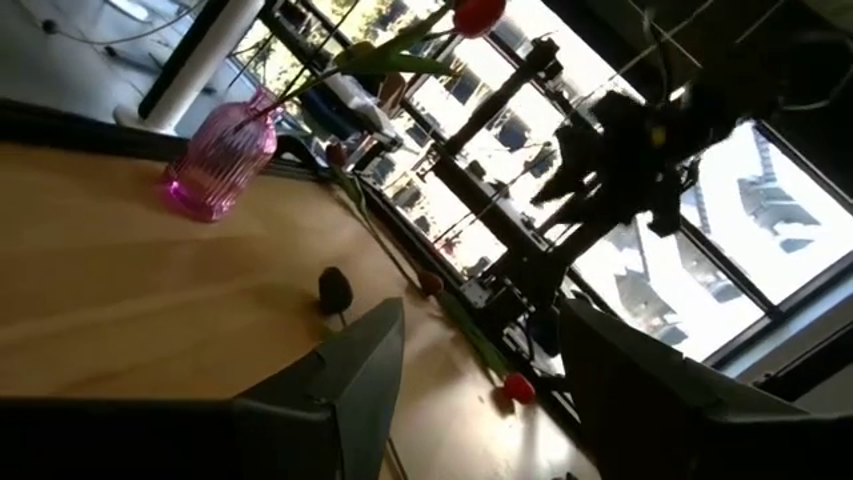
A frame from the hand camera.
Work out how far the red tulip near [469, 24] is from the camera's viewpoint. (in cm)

approx. 33.9 cm

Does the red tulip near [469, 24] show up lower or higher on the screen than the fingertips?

higher

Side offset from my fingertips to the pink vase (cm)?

left: 20.7 cm

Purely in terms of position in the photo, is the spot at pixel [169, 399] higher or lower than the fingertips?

lower

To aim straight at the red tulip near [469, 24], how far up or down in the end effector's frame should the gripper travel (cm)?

up: 10.3 cm

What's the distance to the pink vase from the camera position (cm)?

approx. 37.9 cm

